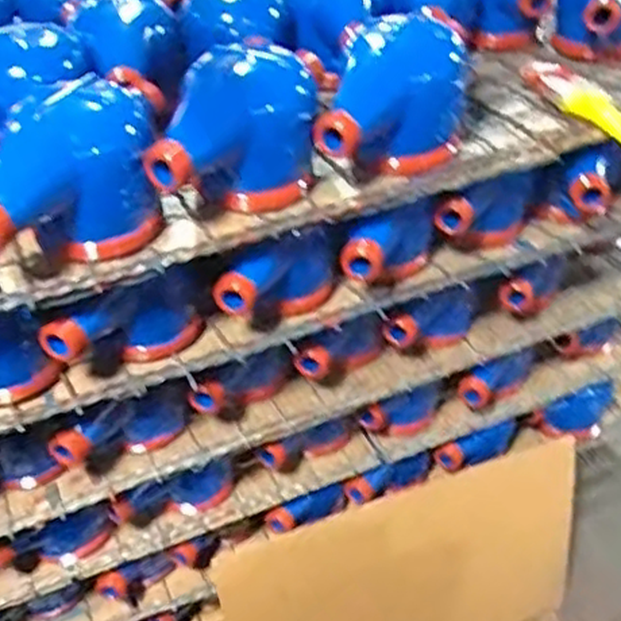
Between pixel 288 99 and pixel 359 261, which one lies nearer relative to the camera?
pixel 288 99

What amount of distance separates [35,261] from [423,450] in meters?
0.410

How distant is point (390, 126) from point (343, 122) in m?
0.048

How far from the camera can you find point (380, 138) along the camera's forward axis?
477 millimetres

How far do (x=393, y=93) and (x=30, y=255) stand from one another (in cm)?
24.1

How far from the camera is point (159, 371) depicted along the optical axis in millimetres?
505

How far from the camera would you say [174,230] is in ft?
1.526

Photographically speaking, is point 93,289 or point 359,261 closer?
point 93,289

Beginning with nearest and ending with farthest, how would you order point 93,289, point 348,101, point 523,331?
point 93,289 → point 348,101 → point 523,331

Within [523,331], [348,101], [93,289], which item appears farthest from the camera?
[523,331]

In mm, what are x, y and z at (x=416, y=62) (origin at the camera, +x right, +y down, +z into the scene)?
(64, -151, 459)

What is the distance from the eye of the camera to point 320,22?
582 mm

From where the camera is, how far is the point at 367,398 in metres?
0.613

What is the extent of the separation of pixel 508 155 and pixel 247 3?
222 millimetres

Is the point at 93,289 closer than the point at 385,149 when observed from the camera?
Yes

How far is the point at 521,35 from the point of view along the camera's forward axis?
692 mm

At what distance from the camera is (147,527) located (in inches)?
25.06

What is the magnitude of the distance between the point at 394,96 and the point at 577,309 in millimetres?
331

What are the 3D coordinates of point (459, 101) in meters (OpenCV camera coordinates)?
(0.092, -0.129, 0.468)

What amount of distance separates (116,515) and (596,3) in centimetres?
54.2

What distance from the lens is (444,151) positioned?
50.8cm

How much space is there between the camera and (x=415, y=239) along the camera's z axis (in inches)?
22.32

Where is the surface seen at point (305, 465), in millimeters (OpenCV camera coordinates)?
(-5, 141, 684)
